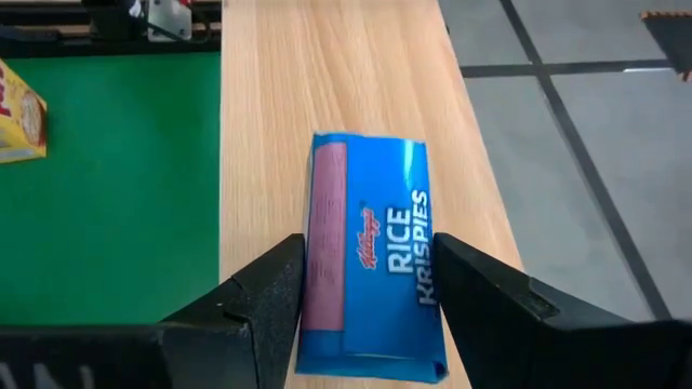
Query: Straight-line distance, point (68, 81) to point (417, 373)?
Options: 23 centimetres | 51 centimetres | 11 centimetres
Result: 51 centimetres
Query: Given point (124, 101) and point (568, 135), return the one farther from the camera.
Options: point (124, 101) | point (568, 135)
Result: point (568, 135)
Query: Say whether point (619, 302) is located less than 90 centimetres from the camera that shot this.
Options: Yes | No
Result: No
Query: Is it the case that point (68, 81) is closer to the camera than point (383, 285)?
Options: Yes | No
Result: No
